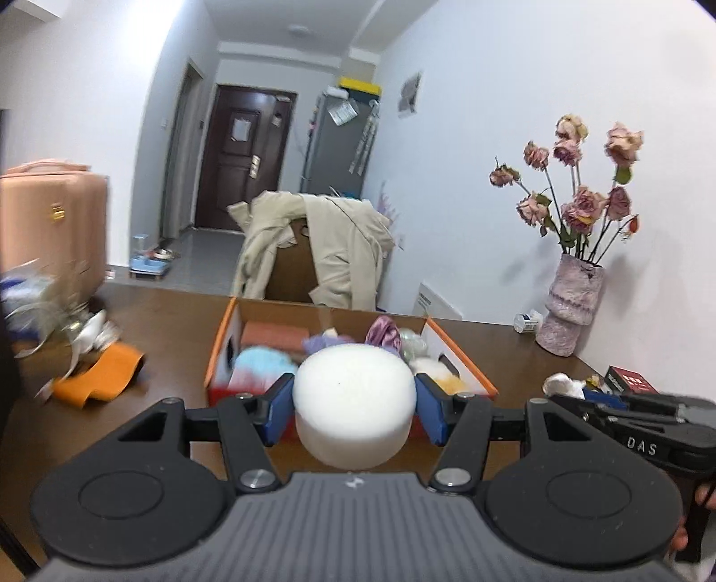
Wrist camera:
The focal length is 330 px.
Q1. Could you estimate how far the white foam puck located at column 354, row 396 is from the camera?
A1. 126 mm

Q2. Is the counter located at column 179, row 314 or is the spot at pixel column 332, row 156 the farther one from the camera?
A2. The spot at pixel column 332, row 156

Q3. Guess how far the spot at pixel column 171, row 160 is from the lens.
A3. 3167 mm

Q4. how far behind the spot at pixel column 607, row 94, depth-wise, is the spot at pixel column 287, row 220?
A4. 538 mm

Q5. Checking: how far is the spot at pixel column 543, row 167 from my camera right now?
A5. 687 mm

